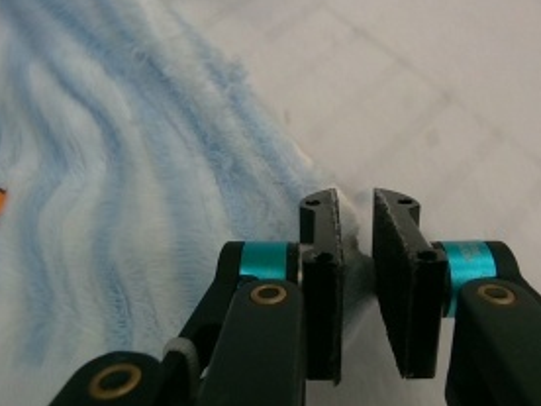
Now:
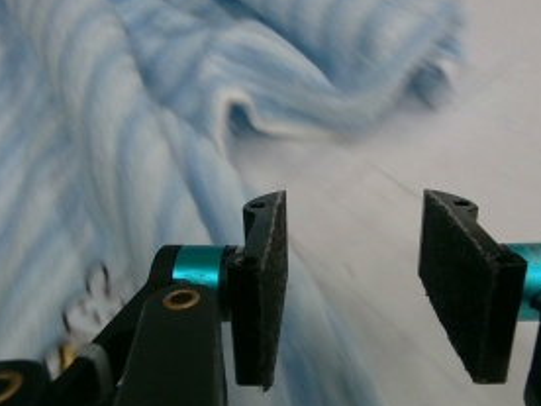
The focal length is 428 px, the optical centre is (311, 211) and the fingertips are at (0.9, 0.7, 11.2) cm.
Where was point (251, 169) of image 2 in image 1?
[179, 4]
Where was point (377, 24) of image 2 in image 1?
out of view
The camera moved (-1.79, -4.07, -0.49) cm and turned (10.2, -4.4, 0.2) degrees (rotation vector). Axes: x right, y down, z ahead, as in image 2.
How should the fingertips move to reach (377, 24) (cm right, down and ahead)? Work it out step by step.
In image 1: out of view, so can't triangulate
Depth ≈ 19.9 cm
Right of the camera = (x - centre x) · depth / focal length = (377 - 311) · 19.9 / 428 = 3.1 cm
Down from the camera = (y - centre y) · depth / focal length = (24 - 211) · 19.9 / 428 = -8.7 cm
From the fingertips = (right, down, depth) - fingertips = (3.1, -8.7, 19.9) - (0.9, 0.7, 11.2) = (2.2, -9.4, 8.7) cm
Between the fingers? no
